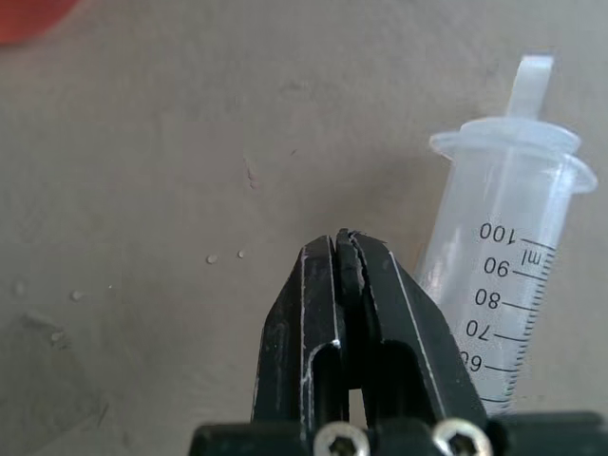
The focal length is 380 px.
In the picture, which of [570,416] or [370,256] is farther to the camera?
[370,256]

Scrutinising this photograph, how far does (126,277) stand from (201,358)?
37 millimetres

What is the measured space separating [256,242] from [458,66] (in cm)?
9.9

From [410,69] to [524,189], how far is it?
6.0 cm

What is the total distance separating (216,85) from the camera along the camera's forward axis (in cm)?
13.3

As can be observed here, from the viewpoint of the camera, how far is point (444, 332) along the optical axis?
0.209ft

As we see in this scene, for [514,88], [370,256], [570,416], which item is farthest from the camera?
[514,88]

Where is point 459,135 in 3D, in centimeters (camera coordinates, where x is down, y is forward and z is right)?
(-2.8, 11.5, 5.0)

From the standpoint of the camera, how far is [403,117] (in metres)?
0.14

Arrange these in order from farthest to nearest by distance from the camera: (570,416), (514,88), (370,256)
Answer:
1. (514,88)
2. (370,256)
3. (570,416)

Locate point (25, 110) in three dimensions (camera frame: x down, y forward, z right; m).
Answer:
(-0.040, 0.129, -0.095)

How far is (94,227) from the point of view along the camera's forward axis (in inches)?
4.95

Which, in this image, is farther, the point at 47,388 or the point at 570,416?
the point at 47,388

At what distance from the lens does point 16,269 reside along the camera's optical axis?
0.404 ft

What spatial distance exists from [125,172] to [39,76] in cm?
4.6

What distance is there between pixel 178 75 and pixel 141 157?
0.03m

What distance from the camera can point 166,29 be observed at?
13.3 centimetres

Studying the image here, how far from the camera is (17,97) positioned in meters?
0.13

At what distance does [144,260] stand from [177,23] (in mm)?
85

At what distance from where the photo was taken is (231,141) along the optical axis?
0.13 metres

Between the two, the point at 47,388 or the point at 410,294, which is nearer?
the point at 410,294

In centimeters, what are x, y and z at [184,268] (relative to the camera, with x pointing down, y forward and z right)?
(1.4, 12.7, -3.9)

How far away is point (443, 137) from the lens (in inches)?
4.57
